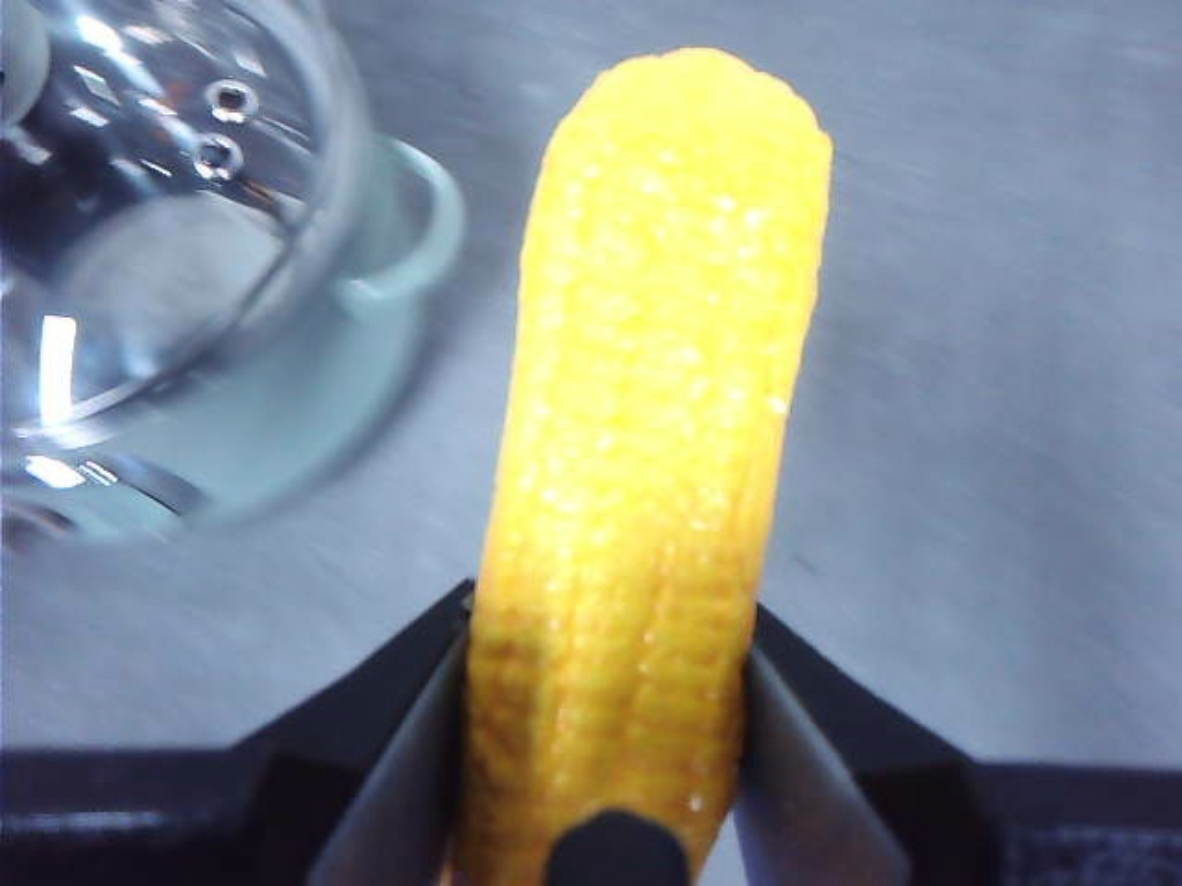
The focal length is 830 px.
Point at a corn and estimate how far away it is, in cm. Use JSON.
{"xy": [647, 443], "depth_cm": 9.5}
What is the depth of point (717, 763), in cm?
9.7
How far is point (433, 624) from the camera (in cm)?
10.9
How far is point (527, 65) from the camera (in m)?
0.512
